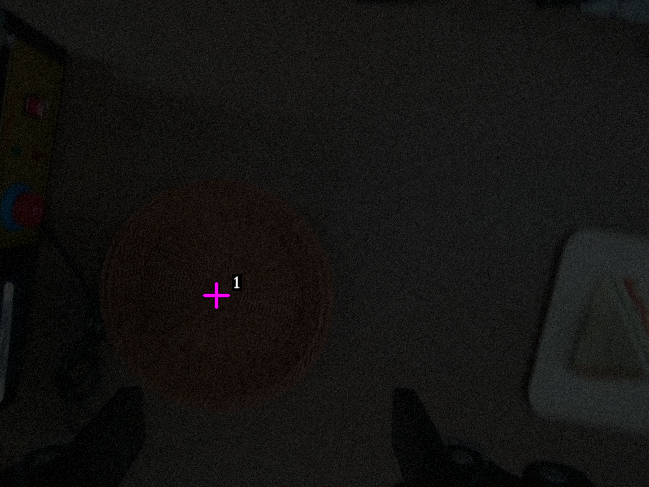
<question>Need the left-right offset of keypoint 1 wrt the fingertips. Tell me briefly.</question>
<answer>Roughly 10.2 cm to the left.</answer>
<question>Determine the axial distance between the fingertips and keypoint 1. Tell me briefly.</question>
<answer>Roughly 40.1 cm ahead of the tips.</answer>
